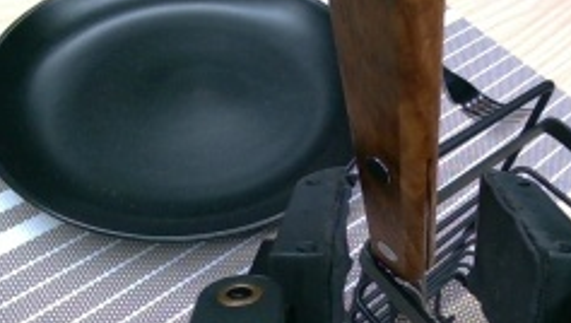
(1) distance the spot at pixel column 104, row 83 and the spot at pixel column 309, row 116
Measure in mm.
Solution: It's about 119 millimeters.
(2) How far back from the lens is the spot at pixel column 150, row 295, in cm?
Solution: Somewhere near 25.1 centimeters.
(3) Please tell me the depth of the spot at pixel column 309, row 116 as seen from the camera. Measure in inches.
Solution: I'd estimate 12.3 inches.
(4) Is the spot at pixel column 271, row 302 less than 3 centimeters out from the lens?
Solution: Nope
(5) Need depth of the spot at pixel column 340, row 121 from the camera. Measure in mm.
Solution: Around 300 millimeters.
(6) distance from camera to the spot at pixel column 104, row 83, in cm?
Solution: About 32.3 centimeters.
